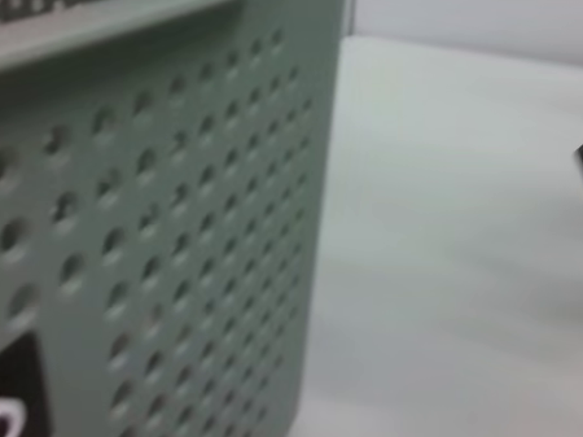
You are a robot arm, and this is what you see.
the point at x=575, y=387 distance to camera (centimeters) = 29.8
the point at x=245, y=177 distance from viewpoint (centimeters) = 17.1
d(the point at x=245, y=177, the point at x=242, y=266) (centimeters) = 2.2
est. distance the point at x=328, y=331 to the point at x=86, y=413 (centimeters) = 19.7
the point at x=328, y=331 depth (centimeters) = 32.3
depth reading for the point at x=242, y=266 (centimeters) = 18.1
